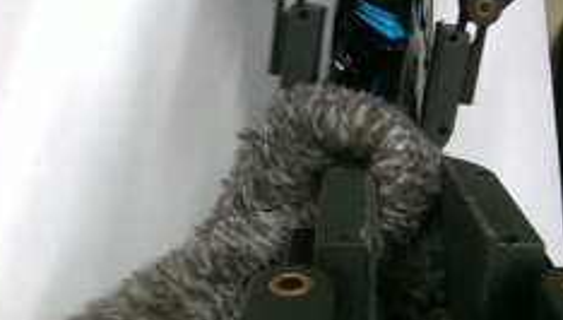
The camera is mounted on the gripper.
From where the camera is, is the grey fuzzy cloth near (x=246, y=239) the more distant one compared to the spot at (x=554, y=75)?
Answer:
No.
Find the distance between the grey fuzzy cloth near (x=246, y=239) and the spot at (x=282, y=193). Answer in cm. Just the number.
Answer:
1.2
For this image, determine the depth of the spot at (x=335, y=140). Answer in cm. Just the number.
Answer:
10.2
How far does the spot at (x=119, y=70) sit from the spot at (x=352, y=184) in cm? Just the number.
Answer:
14.7
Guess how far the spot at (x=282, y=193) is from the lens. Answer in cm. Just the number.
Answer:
11.0
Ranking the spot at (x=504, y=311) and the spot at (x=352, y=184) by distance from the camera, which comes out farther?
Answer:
spot at (x=352, y=184)
